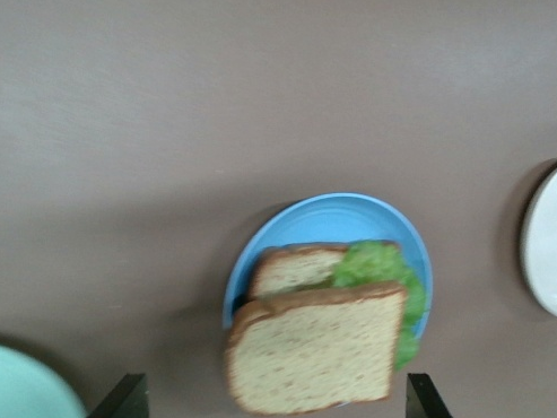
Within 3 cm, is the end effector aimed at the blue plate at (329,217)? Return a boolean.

False

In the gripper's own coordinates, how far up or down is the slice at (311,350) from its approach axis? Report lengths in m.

Down 0.062 m

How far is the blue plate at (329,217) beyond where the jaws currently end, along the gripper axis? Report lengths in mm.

About 235 mm

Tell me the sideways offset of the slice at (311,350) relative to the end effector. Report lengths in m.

Right 0.014 m

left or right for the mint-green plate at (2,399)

Left

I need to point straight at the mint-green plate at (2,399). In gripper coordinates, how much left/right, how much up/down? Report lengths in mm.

Left 210 mm / down 83 mm

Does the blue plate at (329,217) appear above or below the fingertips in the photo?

Above

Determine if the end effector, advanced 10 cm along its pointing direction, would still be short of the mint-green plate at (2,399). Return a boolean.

True

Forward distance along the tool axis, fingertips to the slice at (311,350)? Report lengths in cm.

About 18.4 cm

